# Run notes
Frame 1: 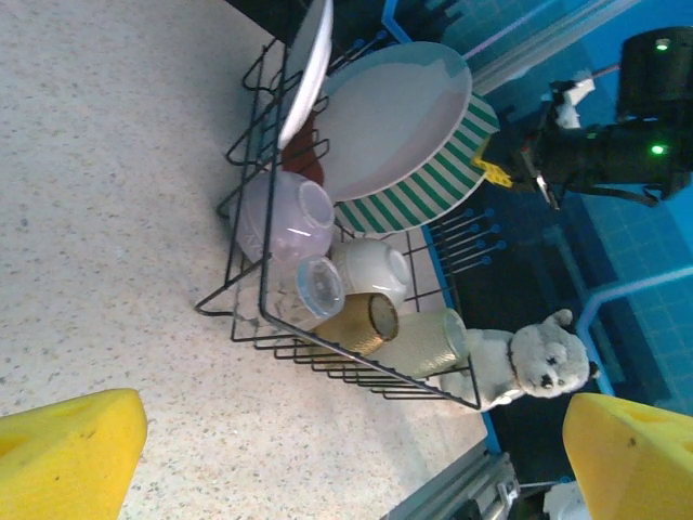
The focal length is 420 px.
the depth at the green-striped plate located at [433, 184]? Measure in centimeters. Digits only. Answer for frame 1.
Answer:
51
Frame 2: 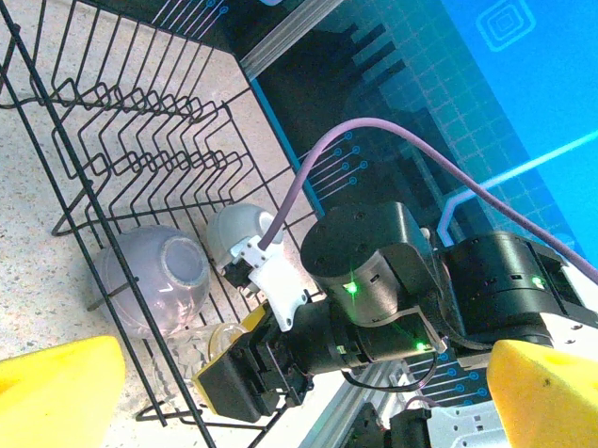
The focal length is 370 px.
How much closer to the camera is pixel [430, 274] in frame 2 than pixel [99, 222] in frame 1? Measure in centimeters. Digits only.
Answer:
11
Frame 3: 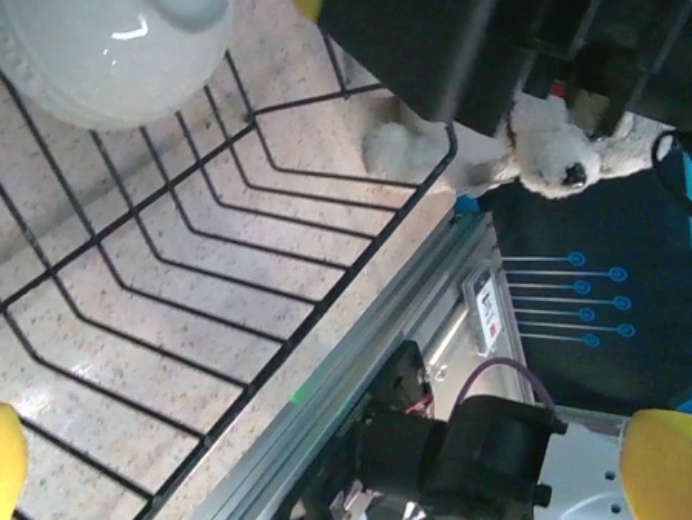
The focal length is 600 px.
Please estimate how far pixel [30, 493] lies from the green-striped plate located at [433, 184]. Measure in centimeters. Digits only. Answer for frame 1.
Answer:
49
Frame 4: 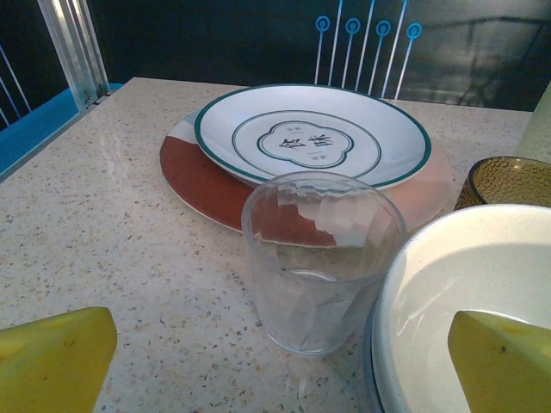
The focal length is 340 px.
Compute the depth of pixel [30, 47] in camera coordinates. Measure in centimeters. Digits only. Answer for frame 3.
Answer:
21
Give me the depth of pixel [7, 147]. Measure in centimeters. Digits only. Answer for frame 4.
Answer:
37
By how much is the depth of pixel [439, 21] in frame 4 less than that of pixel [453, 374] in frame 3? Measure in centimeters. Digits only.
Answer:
23
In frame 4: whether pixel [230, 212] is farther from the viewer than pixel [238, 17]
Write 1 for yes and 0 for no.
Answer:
0
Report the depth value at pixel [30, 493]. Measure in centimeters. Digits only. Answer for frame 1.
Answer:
6
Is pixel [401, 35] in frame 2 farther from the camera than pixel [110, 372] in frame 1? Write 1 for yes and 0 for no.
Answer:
1
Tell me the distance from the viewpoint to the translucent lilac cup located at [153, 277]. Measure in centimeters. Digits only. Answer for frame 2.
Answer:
32
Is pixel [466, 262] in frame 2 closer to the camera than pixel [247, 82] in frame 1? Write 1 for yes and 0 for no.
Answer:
1
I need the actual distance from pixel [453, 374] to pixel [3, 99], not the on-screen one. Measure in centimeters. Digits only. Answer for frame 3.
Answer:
49
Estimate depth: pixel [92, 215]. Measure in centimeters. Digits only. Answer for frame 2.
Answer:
39
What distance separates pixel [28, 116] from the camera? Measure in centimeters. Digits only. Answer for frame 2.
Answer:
38
